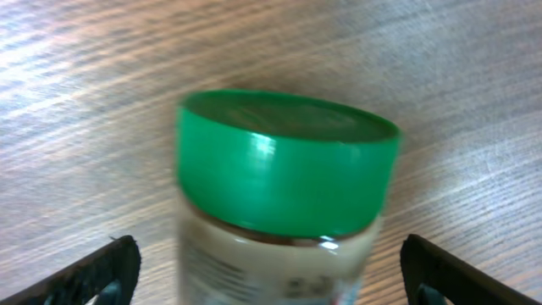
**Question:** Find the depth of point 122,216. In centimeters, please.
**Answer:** 12.4 centimeters

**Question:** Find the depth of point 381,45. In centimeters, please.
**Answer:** 11.9 centimeters

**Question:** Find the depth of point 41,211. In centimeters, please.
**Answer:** 11.6 centimeters

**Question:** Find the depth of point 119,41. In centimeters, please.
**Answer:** 9.9 centimeters

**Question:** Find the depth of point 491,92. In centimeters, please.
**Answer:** 14.0 centimeters

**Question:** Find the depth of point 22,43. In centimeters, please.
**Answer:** 9.4 centimeters

